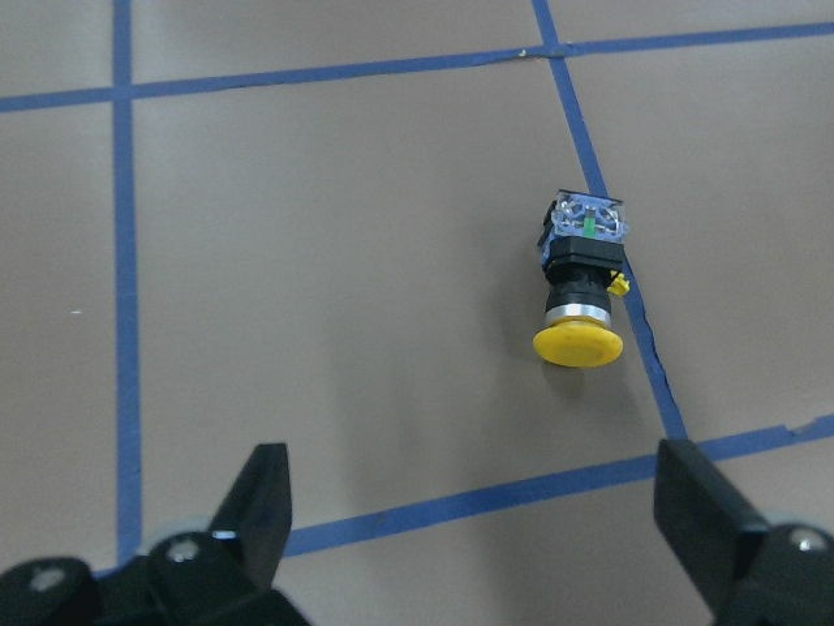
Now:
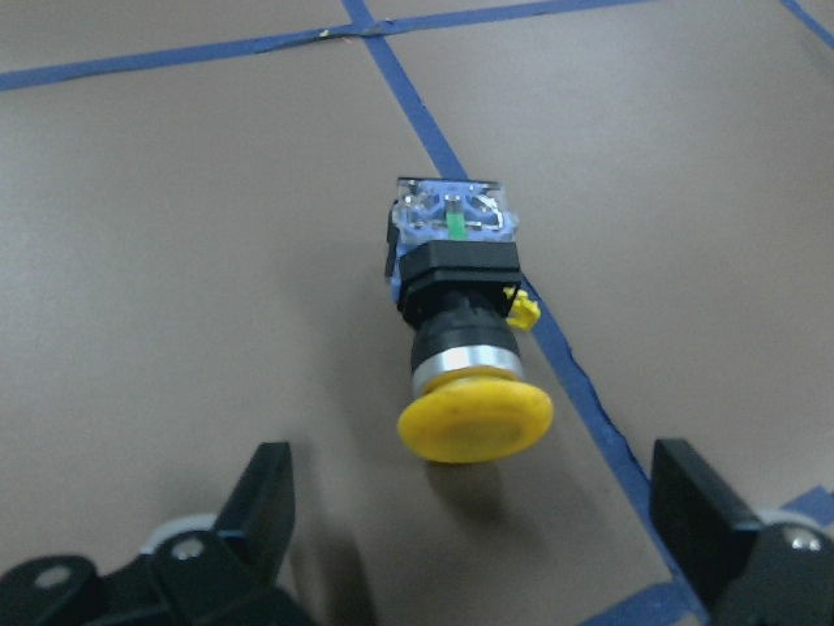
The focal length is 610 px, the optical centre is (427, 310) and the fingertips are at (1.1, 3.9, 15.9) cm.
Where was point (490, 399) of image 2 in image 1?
[588, 336]
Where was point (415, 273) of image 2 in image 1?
[558, 253]
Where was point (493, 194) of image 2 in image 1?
[616, 208]
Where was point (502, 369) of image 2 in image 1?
[598, 320]
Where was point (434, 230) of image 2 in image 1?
[575, 228]
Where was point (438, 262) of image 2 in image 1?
[573, 250]
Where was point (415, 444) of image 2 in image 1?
[541, 351]
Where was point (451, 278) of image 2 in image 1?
[579, 261]
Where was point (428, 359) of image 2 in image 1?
[557, 306]
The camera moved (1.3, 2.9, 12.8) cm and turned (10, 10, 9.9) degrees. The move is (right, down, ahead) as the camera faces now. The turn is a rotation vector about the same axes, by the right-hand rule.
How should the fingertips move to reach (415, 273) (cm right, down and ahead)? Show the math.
Same point in image 1: (558, 253)
Lens distortion: small
With the camera's turn undone = (558, 253) rotated by (-10, -10, -9.9) degrees = (447, 347)
Shift in y = 347 - 273 = 74 px
Pixels from centre = 347 - 310 = 37 px
Depth = (focal length * move down - pixels from centre * move ahead) / shift = (610 * 2.9 - 37 * 12.8) / 74 = (1769 - 473.6) / 74 = 1295.4 / 74 = 17.5 cm
Right of the camera = (x - centre x) * depth / focal length = (415 - 427) * 17.5 / 610 = -0.3 cm
Down from the camera = (y - centre y) * depth / focal length = (273 - 310) * 17.5 / 610 = -1.1 cm
Offset = (right, down, depth) - fingertips = (-0.3, -1.1, 17.5) - (1.1, 3.9, 15.9) = (-1.4, -5.0, 1.6) cm
Between the fingers? no
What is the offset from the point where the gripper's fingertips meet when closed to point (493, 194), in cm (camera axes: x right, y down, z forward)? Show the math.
Same point in image 1: (616, 208)
Lens distortion: small
With the camera's turn undone = (616, 208) rotated by (-10, -10, -9.9) degrees = (492, 296)
Shift in y = 296 - 194 = 102 px
Pixels from centre = 296 - 310 = -14 px
Depth = (focal length * move down - pixels from centre * move ahead) / shift = (610 * 2.9 - (-14) * 12.8) / 102 = (1769 - (-179.2)) / 102 = 1948.2 / 102 = 19.1 cm
Right of the camera = (x - centre x) * depth / focal length = (493 - 427) * 19.1 / 610 = 2.1 cm
Down from the camera = (y - centre y) * depth / focal length = (194 - 310) * 19.1 / 610 = -3.6 cm
Offset = (right, down, depth) - fingertips = (2.1, -3.6, 19.1) - (1.1, 3.9, 15.9) = (1.0, -7.5, 3.2) cm
Between the fingers? no
